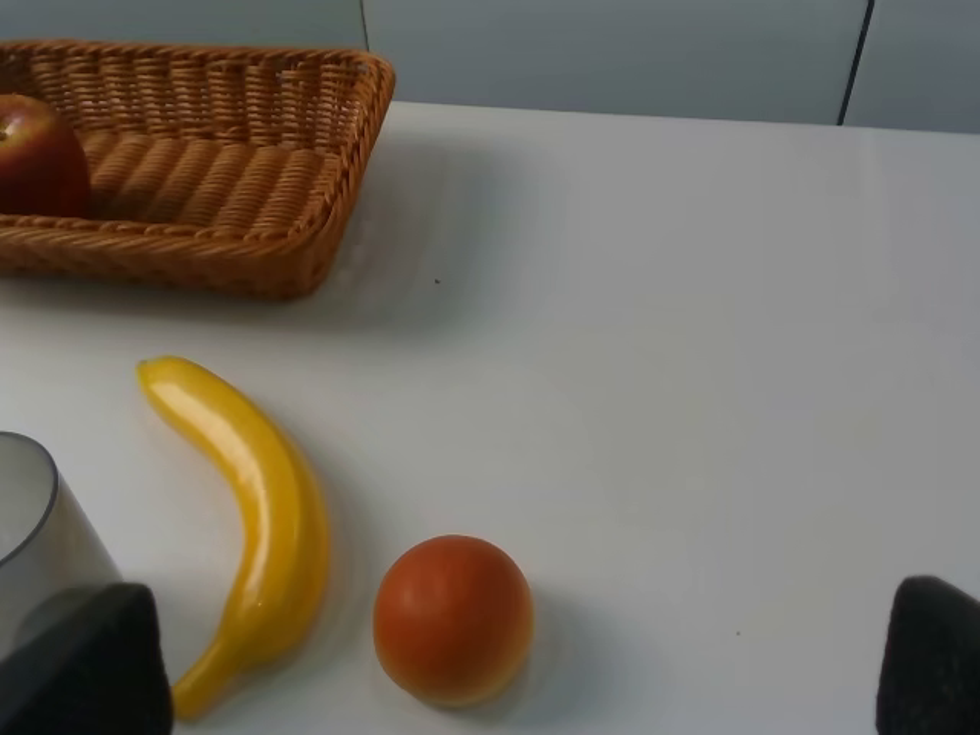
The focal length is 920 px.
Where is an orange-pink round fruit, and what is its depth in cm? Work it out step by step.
Position in the image: (452, 617)
Edges: (374, 621), (532, 621)
Span in the image = 532 − 374 = 158 px
True span ≈ 5.9 cm
Distance = focal length × true span / span in the image = 920 × 5.9 / 158 = 34.4 cm
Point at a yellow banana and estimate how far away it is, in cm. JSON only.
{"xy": [259, 519], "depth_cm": 39.0}
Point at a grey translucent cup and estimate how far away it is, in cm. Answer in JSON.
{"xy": [40, 530], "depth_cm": 32.0}
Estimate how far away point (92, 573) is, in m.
0.354
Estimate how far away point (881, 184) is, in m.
0.585
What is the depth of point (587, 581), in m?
0.404
